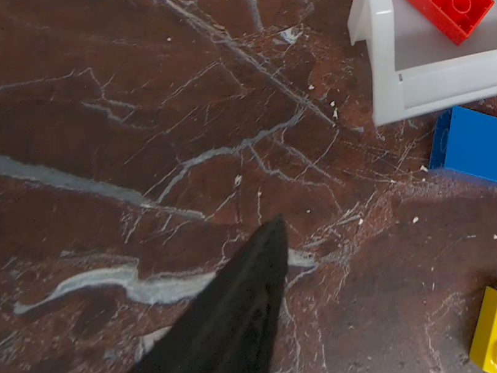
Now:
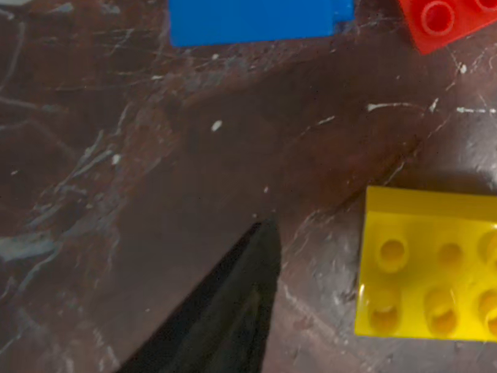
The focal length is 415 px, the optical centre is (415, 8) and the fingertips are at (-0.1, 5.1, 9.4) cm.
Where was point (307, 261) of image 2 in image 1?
[445, 325]
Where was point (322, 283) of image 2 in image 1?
[450, 343]
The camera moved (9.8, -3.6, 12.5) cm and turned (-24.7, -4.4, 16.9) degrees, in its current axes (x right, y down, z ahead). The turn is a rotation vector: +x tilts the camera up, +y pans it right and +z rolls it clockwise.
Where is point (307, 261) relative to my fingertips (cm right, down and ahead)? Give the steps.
Same point in image 1: (445, 325)
Lens distortion: small
Corrected for the turn = (445, 325) rotated by (24.7, 4.4, -16.9) degrees = (521, 84)
Parallax in x = 521 - 307 = 214 px
Pixels from centre = 521 - 415 = 106 px
Depth = (focal length * move right - pixels from centre * move ahead) / parallax = (415 * 9.8 - 106 * 12.5) / 214 = (4067 - 1325) / 214 = 2742 / 214 = 12.8 cm
Right of the camera ~ -3.4 cm
Down from the camera ~ 7.3 cm
From the fingertips = (right, down, depth) - fingertips = (-3.4, 7.3, 12.8) - (-0.1, 5.1, 9.4) = (-3.3, 2.2, 3.4) cm
Between the fingers? no
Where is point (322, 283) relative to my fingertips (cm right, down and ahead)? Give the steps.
Same point in image 1: (450, 343)
Lens distortion: small
Corrected for the turn = (450, 343) rotated by (24.7, 4.4, -16.9) degrees = (528, 95)
Parallax in x = 528 - 322 = 206 px
Pixels from centre = 528 - 415 = 113 px
Depth = (focal length * move right - pixels from centre * move ahead) / parallax = (415 * 9.8 - 113 * 12.5) / 206 = (4067 - 1412.5) / 206 = 2654.5 / 206 = 12.9 cm
Right of the camera ~ -2.9 cm
Down from the camera ~ 8.0 cm
From the fingertips = (right, down, depth) - fingertips = (-2.9, 8.0, 12.9) - (-0.1, 5.1, 9.4) = (-2.8, 2.9, 3.5) cm
Between the fingers? no
